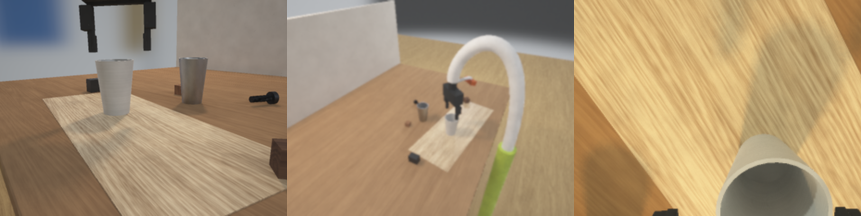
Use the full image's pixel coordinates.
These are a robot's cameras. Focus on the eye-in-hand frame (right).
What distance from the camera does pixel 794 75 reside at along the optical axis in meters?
0.28

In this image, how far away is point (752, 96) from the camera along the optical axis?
289mm

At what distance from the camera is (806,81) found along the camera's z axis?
0.28m

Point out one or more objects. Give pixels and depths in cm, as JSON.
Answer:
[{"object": "cup", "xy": [772, 203], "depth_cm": 25.9}]

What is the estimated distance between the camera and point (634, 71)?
296 millimetres

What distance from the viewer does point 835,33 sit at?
0.27 m

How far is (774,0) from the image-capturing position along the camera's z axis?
0.900 ft

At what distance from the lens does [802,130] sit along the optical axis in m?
0.29
